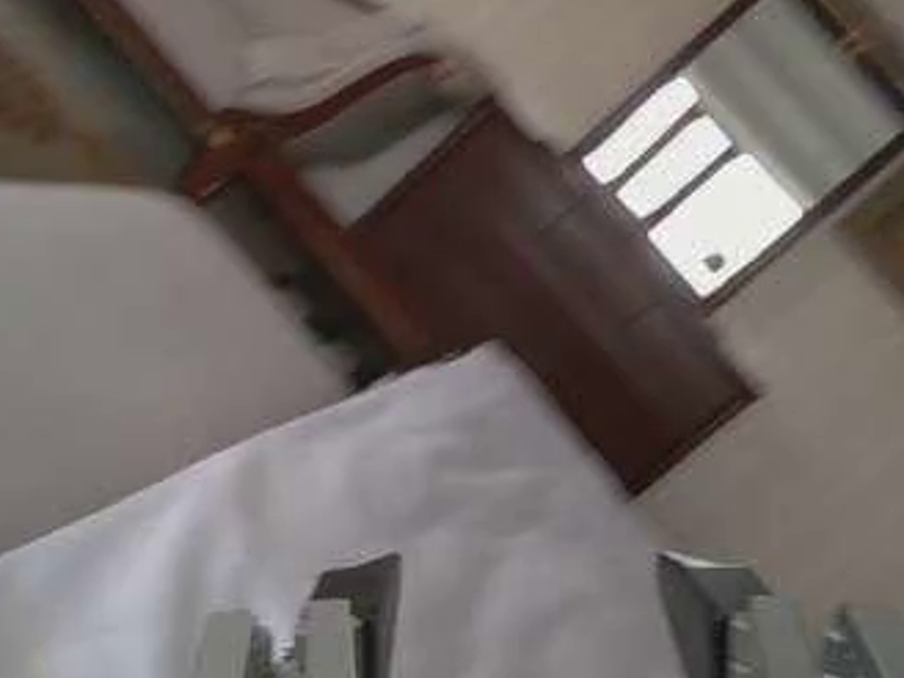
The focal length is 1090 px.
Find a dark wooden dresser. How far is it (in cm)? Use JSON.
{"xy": [500, 243], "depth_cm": 315.9}
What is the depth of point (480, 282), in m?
3.176
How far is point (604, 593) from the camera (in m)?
1.211
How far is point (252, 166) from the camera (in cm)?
172.7
